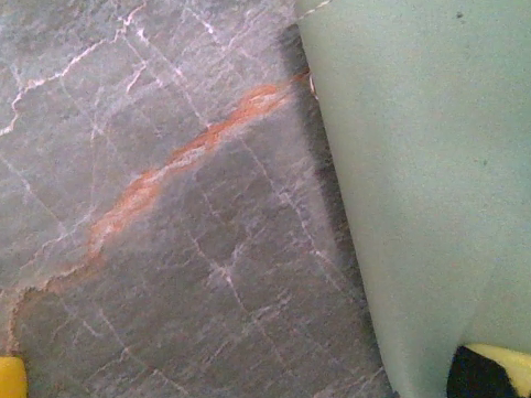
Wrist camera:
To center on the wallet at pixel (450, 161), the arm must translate right.
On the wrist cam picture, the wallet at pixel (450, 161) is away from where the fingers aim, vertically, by 1.8 inches up.
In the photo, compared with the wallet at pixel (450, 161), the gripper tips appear lower.
